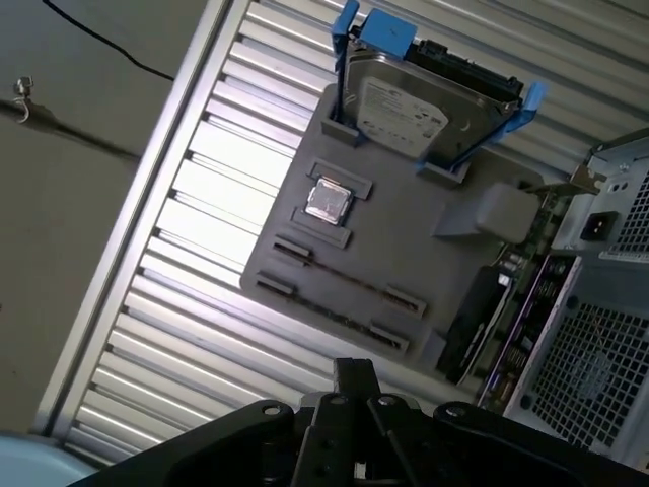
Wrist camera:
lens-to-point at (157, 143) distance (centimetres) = 37.1
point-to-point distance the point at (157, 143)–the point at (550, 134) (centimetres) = 36.2
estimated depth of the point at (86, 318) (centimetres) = 37.5
